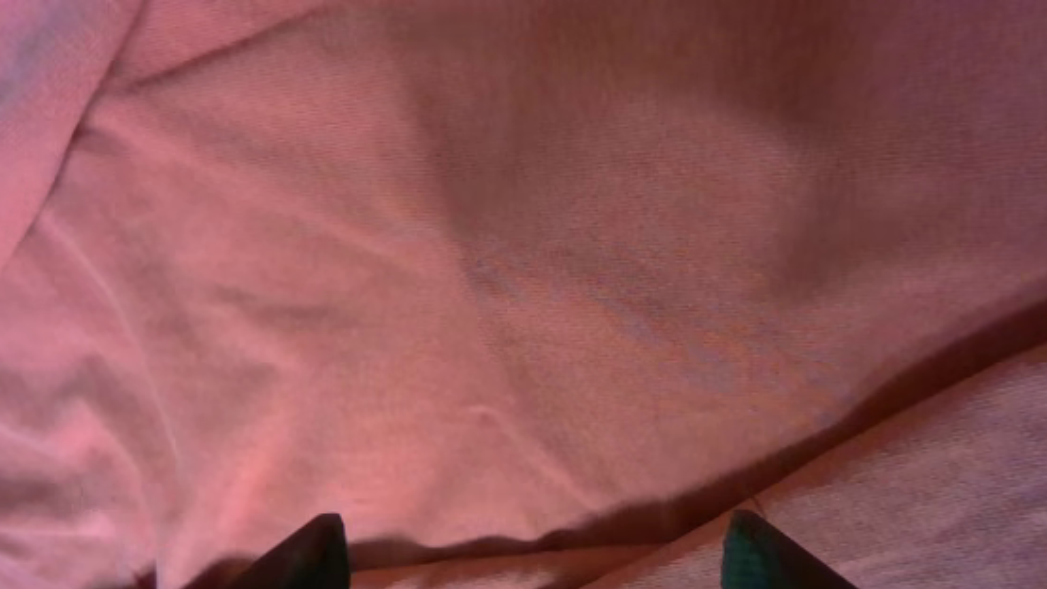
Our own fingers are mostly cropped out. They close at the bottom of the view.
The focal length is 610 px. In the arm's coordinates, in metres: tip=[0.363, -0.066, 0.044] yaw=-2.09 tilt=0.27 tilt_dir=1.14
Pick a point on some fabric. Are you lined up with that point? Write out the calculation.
Fabric: at (538, 246)
Spot straight below the gripper: (596, 385)
Offset right in the picture ≈ -0.014 m
Offset up in the picture ≈ 0.033 m
Picture right, in the arm's axes = (cos(yaw), sin(yaw)) = (cos(-2.09), sin(-2.09)) = (-0.496, -0.868)
Picture up, in the arm's axes = (-sin(yaw), cos(yaw)) = (0.868, -0.496)
Move = offset right × picture right + offset up × picture up = -0.014 × (-0.496, -0.868) + 0.033 × (0.868, -0.496) = (0.036, -0.004) m
Target = tip + move = (0.363, -0.066) + (0.036, -0.004) = (0.399, -0.070) m
Length of the move = √(0.036² + (-0.004)²) = 0.036 m
Lined up (within 0.02 m)? 0.036 ≥ 0.02, so no
